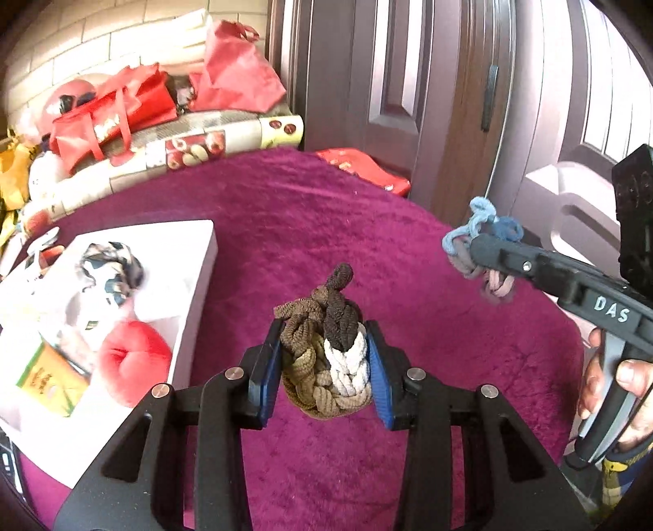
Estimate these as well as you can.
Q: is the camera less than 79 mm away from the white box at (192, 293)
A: nope
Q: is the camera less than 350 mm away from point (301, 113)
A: nope
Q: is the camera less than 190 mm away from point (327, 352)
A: yep
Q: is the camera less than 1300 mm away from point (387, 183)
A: yep
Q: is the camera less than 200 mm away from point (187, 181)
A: nope
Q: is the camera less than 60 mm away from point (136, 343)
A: nope
